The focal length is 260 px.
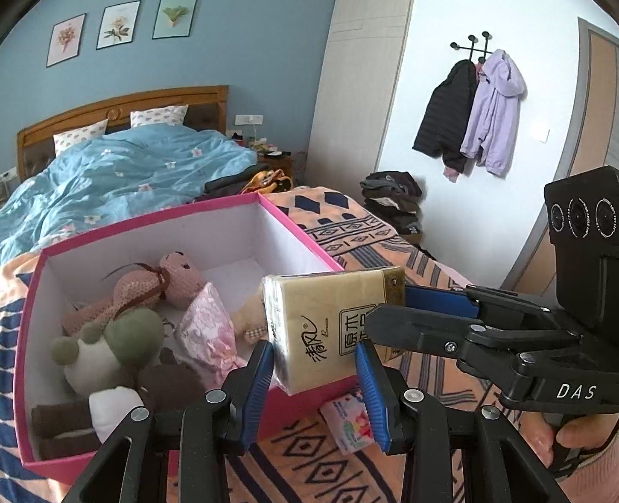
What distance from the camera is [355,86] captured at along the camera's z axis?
177.1cm

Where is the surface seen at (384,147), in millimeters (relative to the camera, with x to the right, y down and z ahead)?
(529, -752, 1733)

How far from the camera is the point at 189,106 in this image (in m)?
1.593

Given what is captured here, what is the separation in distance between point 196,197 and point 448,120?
4.310ft

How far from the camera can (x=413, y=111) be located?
145.8 centimetres

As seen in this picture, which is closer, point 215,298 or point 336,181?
point 215,298

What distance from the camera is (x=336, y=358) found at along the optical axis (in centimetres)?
11.1

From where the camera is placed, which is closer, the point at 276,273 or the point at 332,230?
the point at 276,273

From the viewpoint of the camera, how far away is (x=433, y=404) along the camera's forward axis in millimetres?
65

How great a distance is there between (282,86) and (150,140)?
1240 millimetres

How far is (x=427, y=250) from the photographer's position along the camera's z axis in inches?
63.60

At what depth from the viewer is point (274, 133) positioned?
7.226ft

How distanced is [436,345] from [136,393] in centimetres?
19.7

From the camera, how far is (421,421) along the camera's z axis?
2.32 inches

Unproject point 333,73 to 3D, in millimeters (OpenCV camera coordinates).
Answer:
(194, -1562, 1910)

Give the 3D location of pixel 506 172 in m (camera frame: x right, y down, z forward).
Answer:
(1.029, -0.453, 1.059)

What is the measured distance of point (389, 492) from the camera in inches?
5.89

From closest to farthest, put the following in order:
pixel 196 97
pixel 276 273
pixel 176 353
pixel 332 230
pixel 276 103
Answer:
pixel 176 353 → pixel 276 273 → pixel 332 230 → pixel 196 97 → pixel 276 103

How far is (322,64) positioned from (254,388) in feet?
8.586

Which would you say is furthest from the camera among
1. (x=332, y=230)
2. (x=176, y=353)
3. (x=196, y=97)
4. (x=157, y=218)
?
(x=196, y=97)

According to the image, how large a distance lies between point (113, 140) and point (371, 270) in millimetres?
1759

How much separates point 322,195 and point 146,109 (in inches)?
67.82

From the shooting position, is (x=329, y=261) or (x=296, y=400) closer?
(x=296, y=400)
